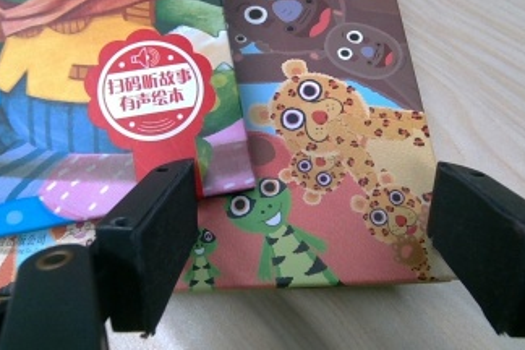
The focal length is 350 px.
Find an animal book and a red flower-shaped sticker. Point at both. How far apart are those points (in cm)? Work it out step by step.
Animal book: at (323, 227), depth ~ 10.6 cm
Red flower-shaped sticker: at (151, 91), depth ~ 9.9 cm
Difference across the image ~ 6.3 cm
Depth difference = 10.6 - 9.9 = 0.7 cm
Straight-line distance = sqrt(difference across the image**2 + depth difference**2) = sqrt(6.3**2 + 0.7**2) = 6.3 cm
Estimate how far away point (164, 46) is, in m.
0.103
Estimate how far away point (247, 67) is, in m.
0.129
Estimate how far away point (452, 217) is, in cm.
8.2
